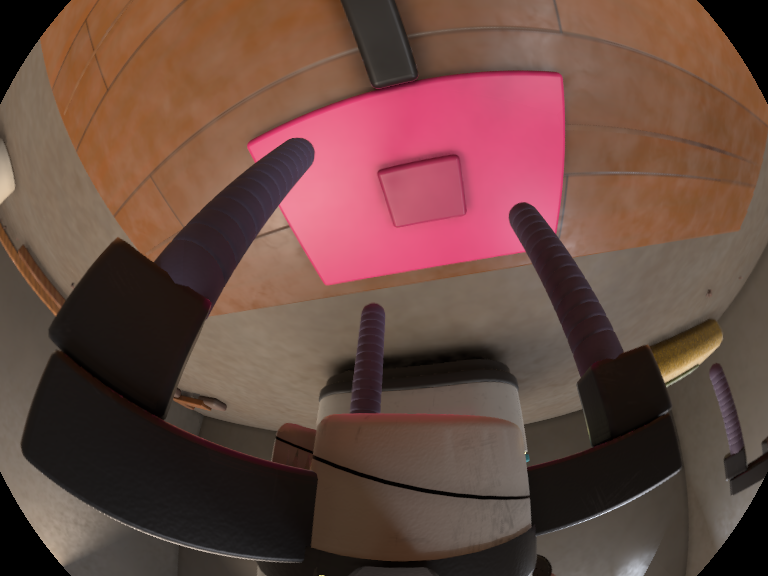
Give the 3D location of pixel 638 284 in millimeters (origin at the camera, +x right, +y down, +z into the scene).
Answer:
(547, -8, 357)

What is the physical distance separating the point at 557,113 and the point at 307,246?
0.902 ft

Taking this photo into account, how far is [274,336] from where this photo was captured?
21.00 inches

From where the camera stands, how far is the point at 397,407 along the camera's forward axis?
0.46m

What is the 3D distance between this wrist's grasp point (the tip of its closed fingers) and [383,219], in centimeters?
10.6

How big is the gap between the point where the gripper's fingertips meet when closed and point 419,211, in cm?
9.2

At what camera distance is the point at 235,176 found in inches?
8.36

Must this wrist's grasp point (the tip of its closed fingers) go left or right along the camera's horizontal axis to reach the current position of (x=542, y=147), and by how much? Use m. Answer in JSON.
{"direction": "right", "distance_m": 0.127}

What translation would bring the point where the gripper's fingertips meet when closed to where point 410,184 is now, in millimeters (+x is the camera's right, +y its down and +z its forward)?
(13, -54, 63)

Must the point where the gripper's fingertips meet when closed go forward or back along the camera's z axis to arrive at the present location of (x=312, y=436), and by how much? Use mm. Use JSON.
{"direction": "back", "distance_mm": 80}

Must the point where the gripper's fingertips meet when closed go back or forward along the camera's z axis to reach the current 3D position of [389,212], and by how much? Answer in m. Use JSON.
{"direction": "forward", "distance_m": 0.086}

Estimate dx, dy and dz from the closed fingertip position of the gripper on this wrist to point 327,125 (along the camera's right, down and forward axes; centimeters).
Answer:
(-5.4, -9.7, 3.5)

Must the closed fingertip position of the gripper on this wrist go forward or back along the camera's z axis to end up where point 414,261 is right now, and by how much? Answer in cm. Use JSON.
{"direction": "forward", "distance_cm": 13.6}

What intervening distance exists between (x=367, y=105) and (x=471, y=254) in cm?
17.9

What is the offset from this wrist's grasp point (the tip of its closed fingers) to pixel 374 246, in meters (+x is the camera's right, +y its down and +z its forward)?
(-0.019, -0.011, 0.124)

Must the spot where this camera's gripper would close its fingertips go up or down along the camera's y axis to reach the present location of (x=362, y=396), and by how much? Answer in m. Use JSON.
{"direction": "down", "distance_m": 0.090}

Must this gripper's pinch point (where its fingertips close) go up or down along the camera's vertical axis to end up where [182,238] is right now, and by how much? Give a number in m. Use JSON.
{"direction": "down", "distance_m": 0.021}

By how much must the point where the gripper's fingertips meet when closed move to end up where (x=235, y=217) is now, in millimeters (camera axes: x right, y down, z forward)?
(-44, 15, -85)

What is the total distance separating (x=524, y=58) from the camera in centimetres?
12.2

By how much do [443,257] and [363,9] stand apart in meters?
0.24
